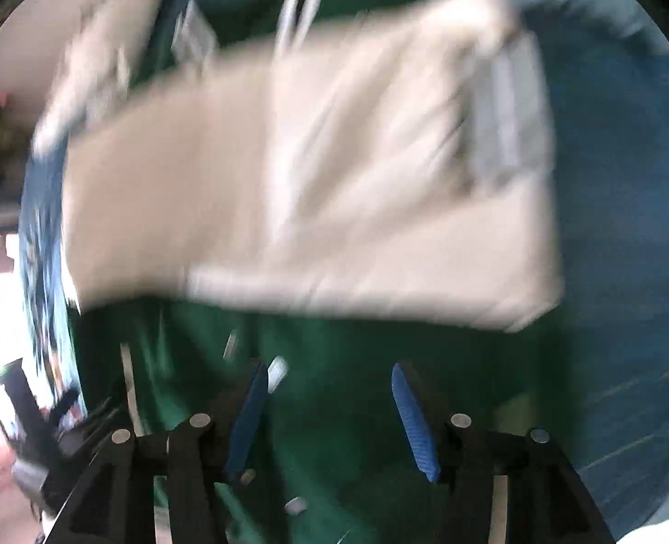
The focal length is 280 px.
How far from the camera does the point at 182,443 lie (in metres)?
0.06

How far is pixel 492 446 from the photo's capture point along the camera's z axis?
0.204 feet

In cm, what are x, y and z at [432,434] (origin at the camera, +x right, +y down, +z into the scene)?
(3.0, 4.8, 7.0)

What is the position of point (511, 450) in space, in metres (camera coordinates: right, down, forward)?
(0.053, 0.052, 0.059)

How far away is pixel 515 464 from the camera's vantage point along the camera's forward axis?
54mm

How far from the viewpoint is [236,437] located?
0.07m

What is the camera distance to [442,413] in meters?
0.08

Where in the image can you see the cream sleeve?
[309, 178]

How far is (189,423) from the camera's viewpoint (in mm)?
69

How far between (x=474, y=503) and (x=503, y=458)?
2.2cm

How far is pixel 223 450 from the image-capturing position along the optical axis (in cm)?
6.4

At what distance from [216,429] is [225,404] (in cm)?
1.2

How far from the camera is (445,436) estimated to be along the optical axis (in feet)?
0.23

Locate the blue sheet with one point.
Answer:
[628, 256]

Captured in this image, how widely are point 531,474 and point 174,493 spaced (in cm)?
9.4
